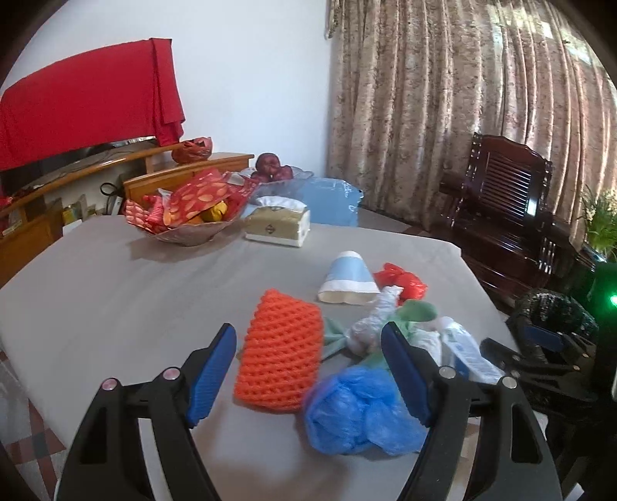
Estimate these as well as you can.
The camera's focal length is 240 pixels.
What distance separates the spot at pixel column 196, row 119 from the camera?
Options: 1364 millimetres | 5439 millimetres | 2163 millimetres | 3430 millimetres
1364 millimetres
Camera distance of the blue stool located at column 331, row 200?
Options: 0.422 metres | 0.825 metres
0.825 metres
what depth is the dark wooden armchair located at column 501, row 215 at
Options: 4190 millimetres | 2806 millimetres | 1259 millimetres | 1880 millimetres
1259 millimetres
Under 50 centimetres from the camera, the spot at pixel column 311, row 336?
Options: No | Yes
Yes
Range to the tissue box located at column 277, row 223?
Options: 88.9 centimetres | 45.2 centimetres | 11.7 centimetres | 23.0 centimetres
45.2 centimetres
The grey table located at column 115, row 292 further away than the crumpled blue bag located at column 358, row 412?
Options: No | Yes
Yes
